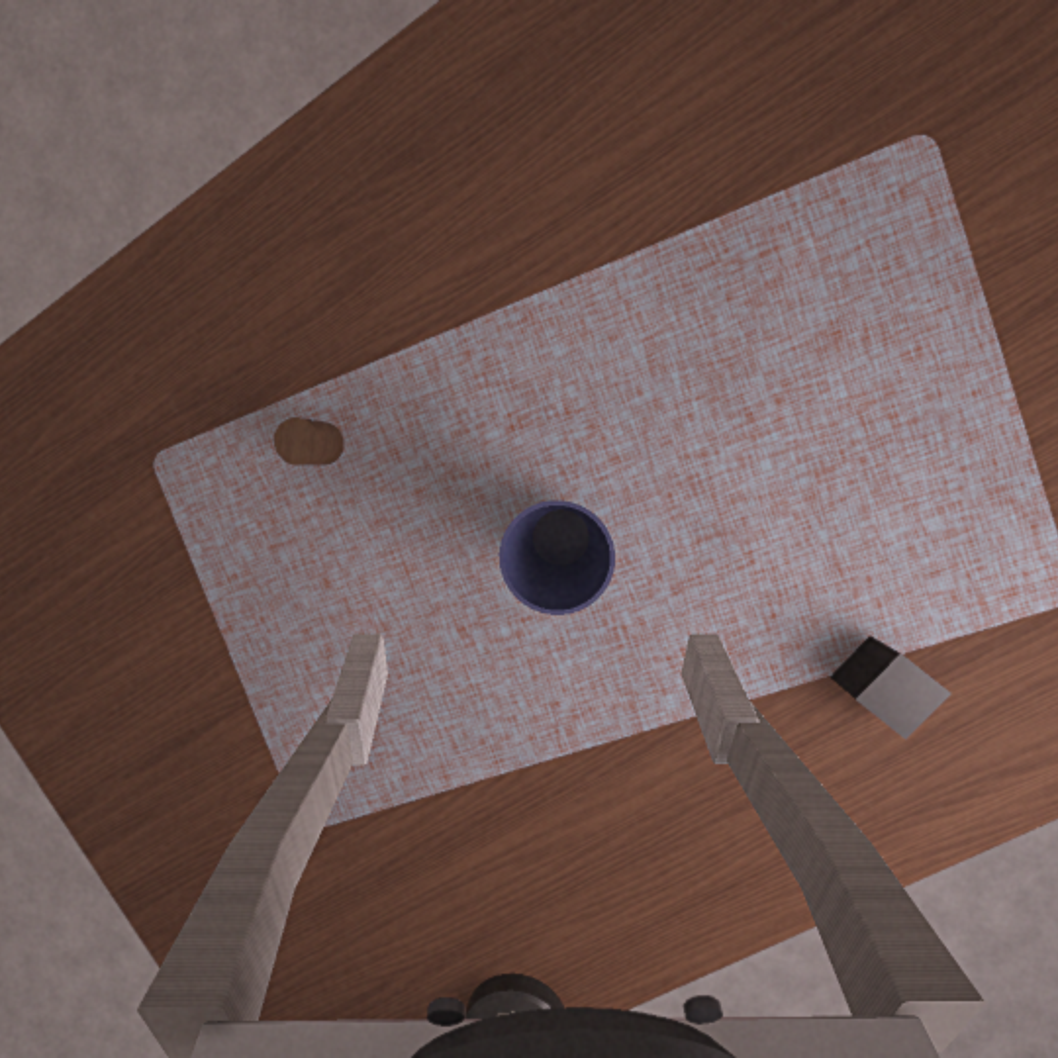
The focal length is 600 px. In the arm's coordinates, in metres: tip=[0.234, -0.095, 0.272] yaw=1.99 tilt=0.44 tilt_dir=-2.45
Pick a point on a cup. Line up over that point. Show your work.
Cup: pixel (557, 557)
Going straight down, the gripper lands at: (561, 532)
Offset right in the picture: about -0.003 m
Offset up in the picture: about -0.019 m
Picture right, in the arm's axes = (cos(yaw), sin(yaw)) = (cos(1.99), sin(1.99)) = (-0.407, 0.913)
Picture up, in the arm's axes = (-sin(yaw), cos(yaw)) = (-0.913, -0.407)
Move = offset right * picture right + offset up * picture up = -0.003 * (-0.407, 0.913) + (-0.019) * (-0.913, -0.407) = (0.019, 0.005) m
Target = tip + move = (0.234, -0.095) + (0.019, 0.005) = (0.253, -0.090) m
Distance to move = sqrt(0.019^2 + 0.005^2) = 0.01965 m
Lined up to begin with (within 0.02 m)? 0.01965 < 0.02, so yes
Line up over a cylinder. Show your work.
Cylinder: pixel (308, 441)
Going straight down, the gripper lands at: (561, 532)
Offset right in the picture: about -0.184 m
Offset up in the picture: about 0.069 m
Picture right, in the arm's axes = (cos(yaw), sin(yaw)) = (cos(1.99), sin(1.99)) = (-0.407, 0.913)
Picture up, in the arm's axes = (-sin(yaw), cos(yaw)) = (-0.913, -0.407)
Move = offset right * picture right + offset up * picture up = -0.184 * (-0.407, 0.913) + 0.069 * (-0.913, -0.407) = (0.012, -0.196) m
Target = tip + move = (0.234, -0.095) + (0.012, -0.196) = (0.246, -0.291) m
Distance to move = sqrt(0.012^2 + (-0.196)^2) = 0.196 m
Lined up to begin with (within 0.02 m)? 0.196 >= 0.02, so no
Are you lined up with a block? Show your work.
Block: pixel (890, 686)
Going straight down, the gripper lands at: (561, 532)
Offset right in the picture: about 0.230 m
Offset up in the picture: about -0.099 m
Picture right, in the arm's axes = (cos(yaw), sin(yaw)) = (cos(1.99), sin(1.99)) = (-0.407, 0.913)
Picture up, in the arm's axes = (-sin(yaw), cos(yaw)) = (-0.913, -0.407)
Move = offset right * picture right + offset up * picture up = 0.230 * (-0.407, 0.913) + (-0.099) * (-0.913, -0.407) = (-0.003, 0.250) m
Target = tip + move = (0.234, -0.095) + (-0.003, 0.250) = (0.231, 0.155) m
Distance to move = sqrt((-0.003)^2 + 0.250^2) = 0.250 m
Lined up (within 0.02 m)? 0.250 >= 0.02, so no
